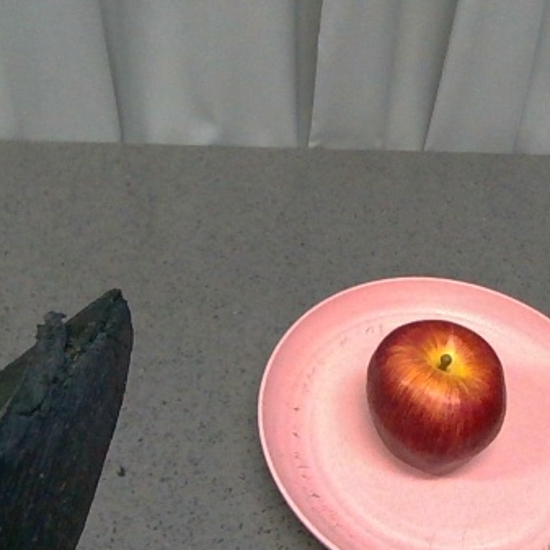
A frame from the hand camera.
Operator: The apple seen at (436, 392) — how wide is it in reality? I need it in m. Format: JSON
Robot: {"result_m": 0.077}
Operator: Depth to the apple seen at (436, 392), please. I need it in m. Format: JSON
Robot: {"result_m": 0.352}
